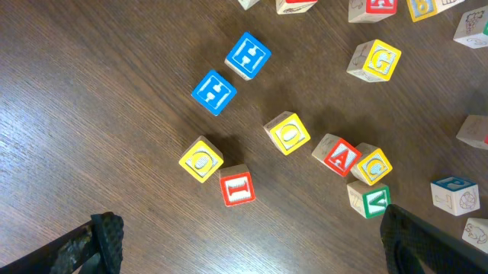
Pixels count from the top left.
Q1. Tell me whether the block located at (202,159) sits left of the fingers. (yes/no)
A1. yes

Q2. Would you say the red-lettered cube located at (236,181) is less than 3 inches from the gripper's fingertips? (yes/no)
A2. no

Q3. In the direction the gripper is pointing, how far off is the block located at (202,159)? Tell me briefly.
A3. 5.0 inches.

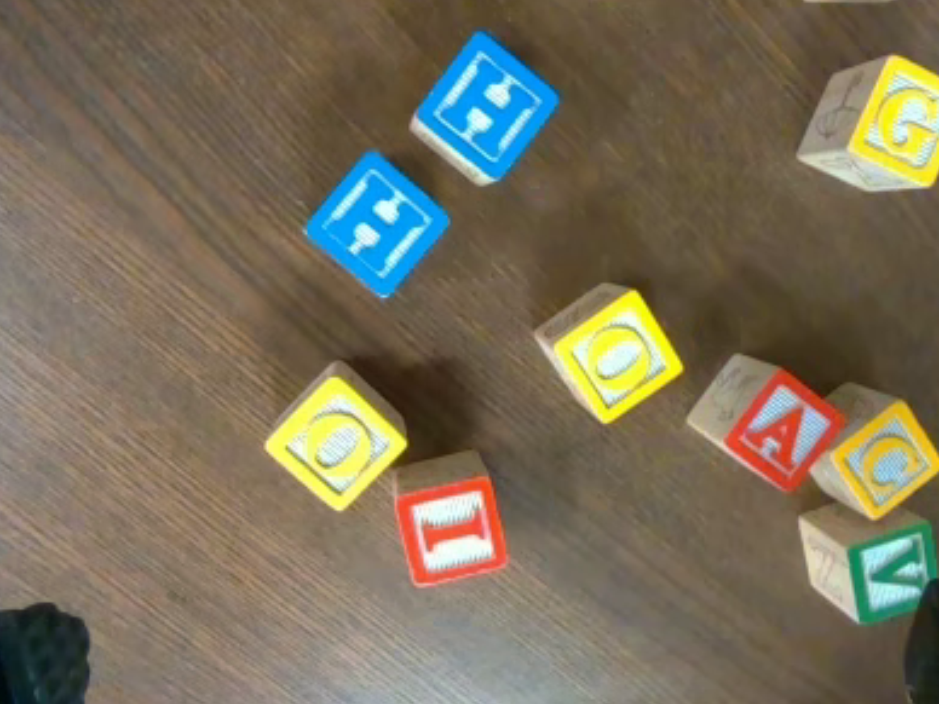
Q4. Tell me whether the red-lettered cube located at (758,412) sits left of the fingers. (yes/no)
A4. no

Q5. Would you say the block located at (340,434) is less than 3 inches from the gripper's fingertips? (yes/no)
A5. no

Q6. In the direction the gripper is pointing, how far off is the red-lettered cube located at (758,412)? Tell me briefly.
A6. 5.6 inches.

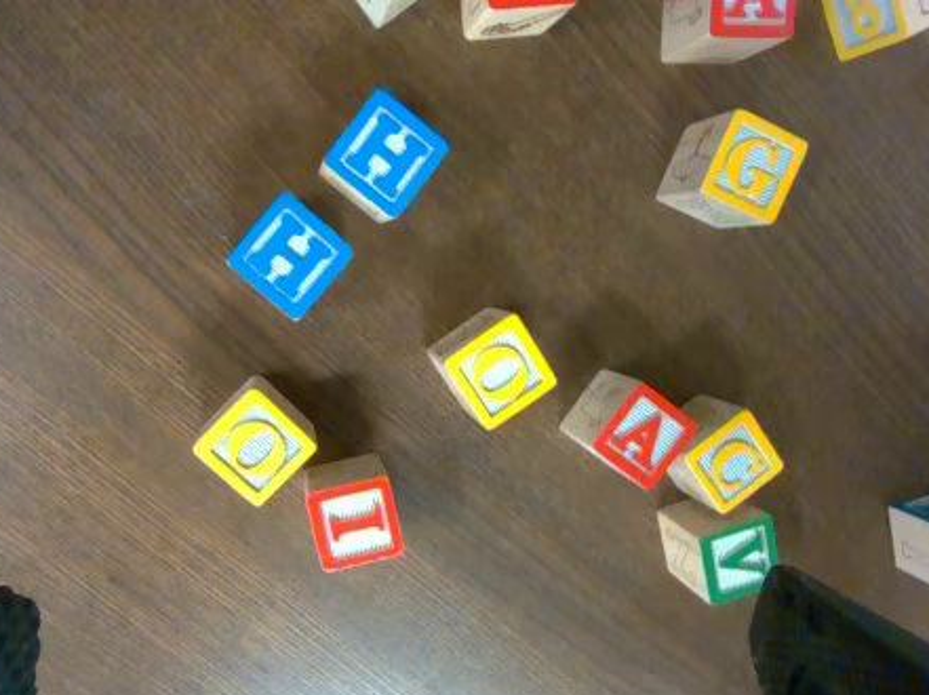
Q7. Tell me whether the cube located at (736,165) sits left of the fingers. (yes/no)
A7. no

Q8. Would you say the block located at (487,359) is less than 3 inches from the gripper's fingertips? (yes/no)
A8. no

Q9. In the direction the gripper is pointing, how far off is the cube located at (736,165)? Tell me briefly.
A9. 6.7 inches.

